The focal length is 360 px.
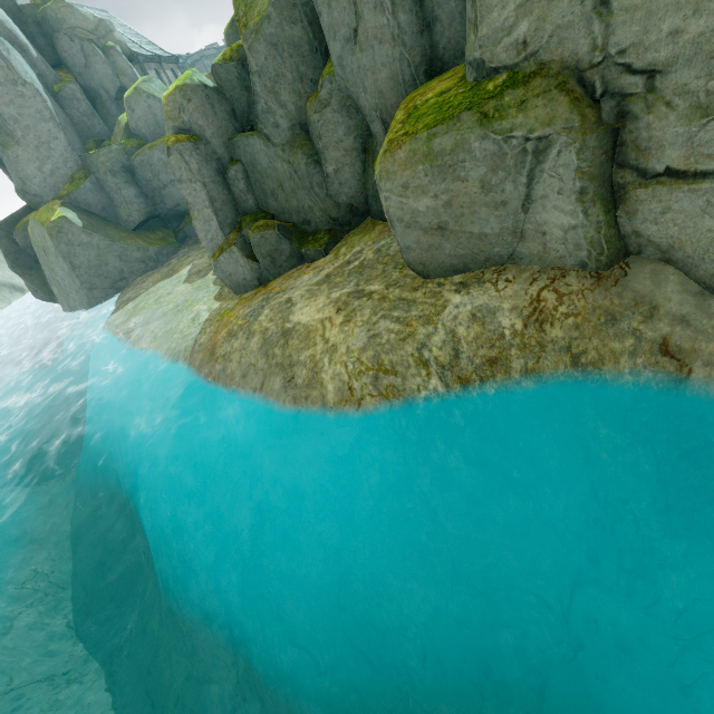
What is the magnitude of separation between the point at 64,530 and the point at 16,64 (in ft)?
85.3

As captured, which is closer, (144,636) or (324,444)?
(324,444)

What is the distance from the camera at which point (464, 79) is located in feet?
19.1

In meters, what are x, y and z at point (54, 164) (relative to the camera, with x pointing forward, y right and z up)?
(22.22, -18.85, 11.98)

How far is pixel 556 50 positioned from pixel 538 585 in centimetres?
792

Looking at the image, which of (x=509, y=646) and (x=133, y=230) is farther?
(x=133, y=230)

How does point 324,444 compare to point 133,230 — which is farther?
point 133,230

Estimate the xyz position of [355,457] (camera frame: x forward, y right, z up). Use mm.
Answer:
(6867, -32, -1942)

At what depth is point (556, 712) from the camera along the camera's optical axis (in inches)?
217

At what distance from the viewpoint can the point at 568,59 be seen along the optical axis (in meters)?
4.81

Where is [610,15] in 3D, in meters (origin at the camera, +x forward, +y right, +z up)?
(4.36, 3.10, 4.18)

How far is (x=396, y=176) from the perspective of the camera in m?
5.95

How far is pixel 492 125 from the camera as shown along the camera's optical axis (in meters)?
5.21

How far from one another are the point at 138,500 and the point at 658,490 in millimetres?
13324

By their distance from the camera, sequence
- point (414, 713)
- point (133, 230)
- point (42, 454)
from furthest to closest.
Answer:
point (133, 230) → point (42, 454) → point (414, 713)

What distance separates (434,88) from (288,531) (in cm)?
883

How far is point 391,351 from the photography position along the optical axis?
21.9 ft

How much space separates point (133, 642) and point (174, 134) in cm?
1612

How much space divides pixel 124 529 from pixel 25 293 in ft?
155

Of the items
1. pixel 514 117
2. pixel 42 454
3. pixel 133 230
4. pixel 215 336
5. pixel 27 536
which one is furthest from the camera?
pixel 133 230

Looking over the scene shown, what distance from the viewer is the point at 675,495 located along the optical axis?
501 cm

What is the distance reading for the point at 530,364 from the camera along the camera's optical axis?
230 inches

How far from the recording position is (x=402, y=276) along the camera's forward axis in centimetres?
763
